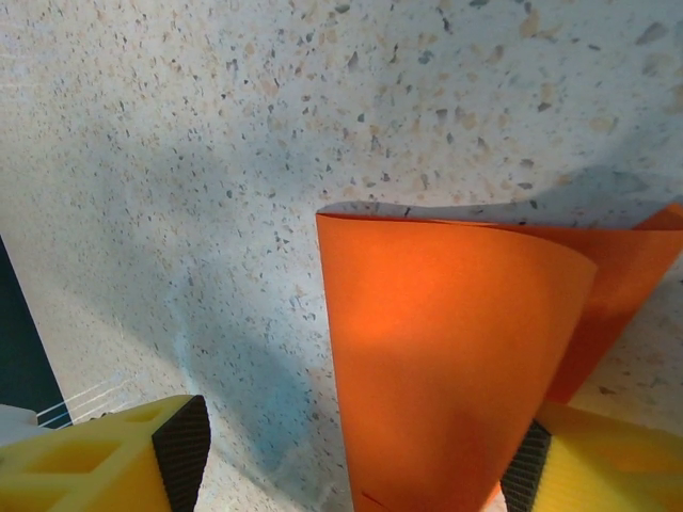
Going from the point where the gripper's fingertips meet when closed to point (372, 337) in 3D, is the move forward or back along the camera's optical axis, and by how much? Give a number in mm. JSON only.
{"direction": "forward", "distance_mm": 22}

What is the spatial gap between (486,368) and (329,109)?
0.245ft

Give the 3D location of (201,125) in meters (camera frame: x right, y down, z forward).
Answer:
(-0.051, -0.049, 0.150)

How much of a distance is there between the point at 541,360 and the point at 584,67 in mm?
55

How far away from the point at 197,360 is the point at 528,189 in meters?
0.19

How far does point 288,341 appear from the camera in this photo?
6.15 inches

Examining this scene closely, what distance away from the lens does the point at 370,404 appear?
12.5cm

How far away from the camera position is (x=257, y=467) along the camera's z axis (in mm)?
213

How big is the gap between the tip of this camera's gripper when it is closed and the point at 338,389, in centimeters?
4.4

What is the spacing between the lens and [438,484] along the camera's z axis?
11.7 cm

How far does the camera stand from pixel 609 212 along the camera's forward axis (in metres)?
0.07

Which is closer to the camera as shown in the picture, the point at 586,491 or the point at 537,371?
the point at 586,491

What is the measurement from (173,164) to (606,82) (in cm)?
15.4

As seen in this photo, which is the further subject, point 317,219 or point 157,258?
point 157,258

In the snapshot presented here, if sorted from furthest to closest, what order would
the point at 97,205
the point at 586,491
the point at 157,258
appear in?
1. the point at 97,205
2. the point at 157,258
3. the point at 586,491

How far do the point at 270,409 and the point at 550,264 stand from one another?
14.2 cm

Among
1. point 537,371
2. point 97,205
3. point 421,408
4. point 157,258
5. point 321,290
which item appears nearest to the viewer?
point 537,371

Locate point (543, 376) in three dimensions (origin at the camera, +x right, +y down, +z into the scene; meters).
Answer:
(0.041, 0.024, 0.085)

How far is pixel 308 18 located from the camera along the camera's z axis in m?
0.10

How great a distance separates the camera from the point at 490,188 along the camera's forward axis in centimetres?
8.7

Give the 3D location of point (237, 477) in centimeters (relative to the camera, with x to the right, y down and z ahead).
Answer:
(-6.0, 12.4, 23.6)

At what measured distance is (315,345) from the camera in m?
0.15

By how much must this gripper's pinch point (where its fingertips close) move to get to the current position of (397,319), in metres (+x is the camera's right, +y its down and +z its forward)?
(0.013, -0.019, 0.014)

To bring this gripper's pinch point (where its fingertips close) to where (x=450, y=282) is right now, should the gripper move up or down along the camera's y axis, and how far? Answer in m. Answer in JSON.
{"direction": "up", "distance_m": 0.030}

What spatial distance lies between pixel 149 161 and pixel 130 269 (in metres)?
0.09

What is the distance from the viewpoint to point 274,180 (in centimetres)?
13.3

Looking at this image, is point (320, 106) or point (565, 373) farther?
point (320, 106)
